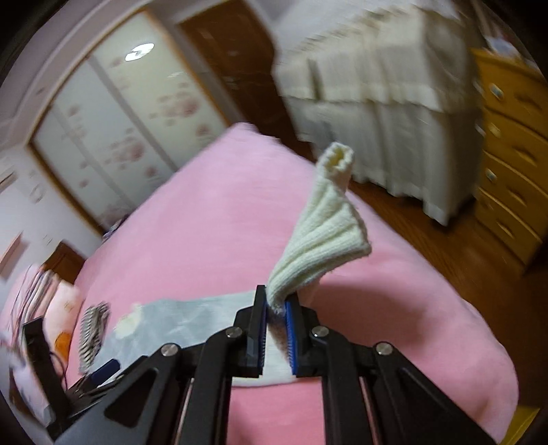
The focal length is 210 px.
Question: Say how far the spot at pixel (387, 117) is from the spot at pixel (406, 216).
(A) 8.5 inches
(B) 37.7 inches
(C) 17.9 inches
Answer: (C) 17.9 inches

Question: Depth-wise, the spot at pixel (216, 327) or the spot at pixel (152, 109): which comes first?
(A) the spot at pixel (216, 327)
(B) the spot at pixel (152, 109)
Answer: (A) the spot at pixel (216, 327)

Question: Measure how far the spot at pixel (216, 327) and the spot at pixel (206, 130) are from each other.
(A) 80.8 inches
(B) 136.1 inches
Answer: (A) 80.8 inches

Question: Calculate the distance from the spot at pixel (152, 109) to the spot at pixel (310, 97).
(A) 99.8 inches
(B) 60.8 inches
(C) 163.8 inches
(D) 268.8 inches
Answer: (B) 60.8 inches

Question: Need the closer of the spot at pixel (406, 216) and the spot at pixel (374, 95) to the camera.
(A) the spot at pixel (406, 216)
(B) the spot at pixel (374, 95)
Answer: (B) the spot at pixel (374, 95)

